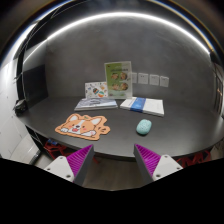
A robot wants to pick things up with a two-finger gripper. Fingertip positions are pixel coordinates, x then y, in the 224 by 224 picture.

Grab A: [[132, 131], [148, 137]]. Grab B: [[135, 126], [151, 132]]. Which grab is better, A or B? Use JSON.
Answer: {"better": "B", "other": "slips"}

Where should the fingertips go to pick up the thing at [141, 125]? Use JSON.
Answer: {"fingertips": [[136, 125], [151, 130]]}

